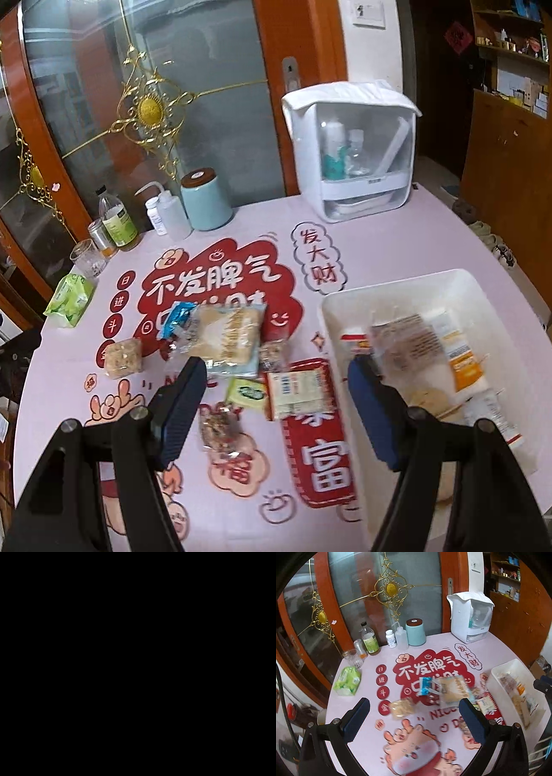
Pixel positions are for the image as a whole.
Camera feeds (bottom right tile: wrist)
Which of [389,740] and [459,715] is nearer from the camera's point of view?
[389,740]

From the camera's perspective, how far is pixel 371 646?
528mm

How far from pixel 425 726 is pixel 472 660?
38.1 cm

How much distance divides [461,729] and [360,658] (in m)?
0.595

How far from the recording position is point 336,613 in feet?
1.333

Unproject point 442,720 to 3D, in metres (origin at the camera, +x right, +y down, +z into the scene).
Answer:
(0.097, 0.169, 0.308)

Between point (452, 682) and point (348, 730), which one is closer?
point (348, 730)

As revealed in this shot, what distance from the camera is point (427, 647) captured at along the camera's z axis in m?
0.575

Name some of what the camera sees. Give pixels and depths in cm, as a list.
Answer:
- small cracker pack (401,708): 32.6 cm
- big bread bag (454,689): 33.5 cm

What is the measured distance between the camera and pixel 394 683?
432 millimetres

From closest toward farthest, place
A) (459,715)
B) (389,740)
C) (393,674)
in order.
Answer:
(389,740)
(459,715)
(393,674)

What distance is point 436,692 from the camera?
36.4 cm

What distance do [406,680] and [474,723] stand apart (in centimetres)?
37.5

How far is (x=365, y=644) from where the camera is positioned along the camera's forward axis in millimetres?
520

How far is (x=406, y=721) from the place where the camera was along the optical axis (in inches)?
12.56

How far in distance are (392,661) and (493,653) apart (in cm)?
58.5

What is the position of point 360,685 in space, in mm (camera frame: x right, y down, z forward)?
(-239, 74, 441)

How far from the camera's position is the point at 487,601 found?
0.400 metres
